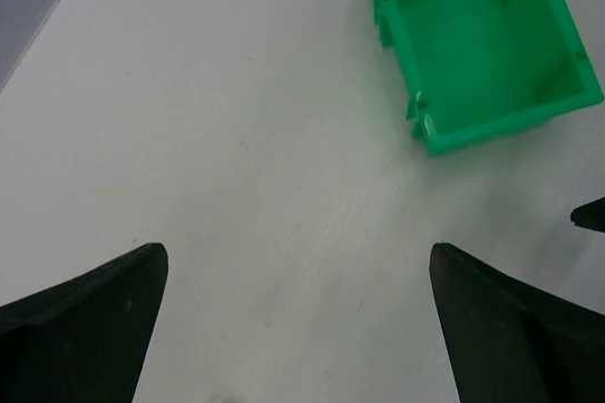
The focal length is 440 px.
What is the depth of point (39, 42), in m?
0.455
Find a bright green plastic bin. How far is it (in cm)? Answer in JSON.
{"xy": [471, 10], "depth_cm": 40.1}
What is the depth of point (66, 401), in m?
0.089
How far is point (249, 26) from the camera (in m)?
0.427
